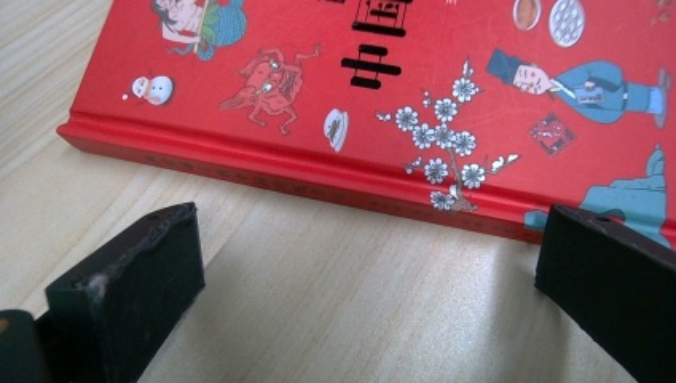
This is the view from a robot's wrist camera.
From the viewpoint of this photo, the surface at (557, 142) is 8.8 centimeters away.
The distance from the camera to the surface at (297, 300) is 9.4 centimeters.
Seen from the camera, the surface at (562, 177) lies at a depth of 8.7 centimeters.
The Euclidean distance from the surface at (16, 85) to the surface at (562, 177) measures 18.5 centimeters.
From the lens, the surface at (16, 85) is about 12.9 centimeters away.
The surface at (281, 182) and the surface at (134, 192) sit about 5.0 centimeters from each other.
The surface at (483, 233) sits 10.1 centimeters from the camera.
